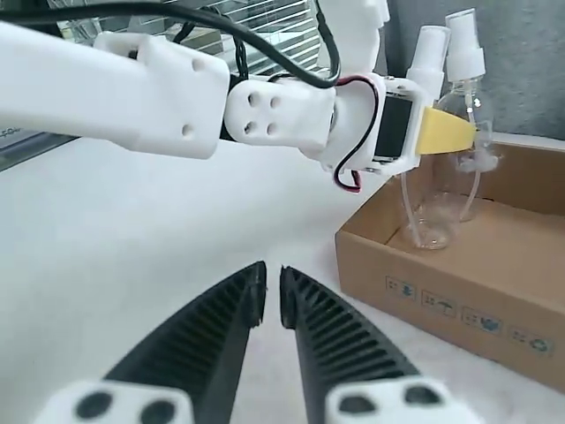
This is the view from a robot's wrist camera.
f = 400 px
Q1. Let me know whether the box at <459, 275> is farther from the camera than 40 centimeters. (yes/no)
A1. No

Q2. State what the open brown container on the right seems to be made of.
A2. It seems to be made of cardboard.

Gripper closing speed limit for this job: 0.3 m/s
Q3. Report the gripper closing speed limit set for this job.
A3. The gripper closing speed limit is 0.3 m/s.

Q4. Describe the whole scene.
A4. A white robot arm with dark cables reaches across a white surface toward clear bottles with white tops at an open brown box. The dark fingers of another gripper point into view from the bottom edge. Slatted blinds and a grey wall are visible in the background.

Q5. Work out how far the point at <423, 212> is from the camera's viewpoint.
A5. 31.9 centimeters

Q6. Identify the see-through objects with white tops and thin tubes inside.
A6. They are spray bottles.

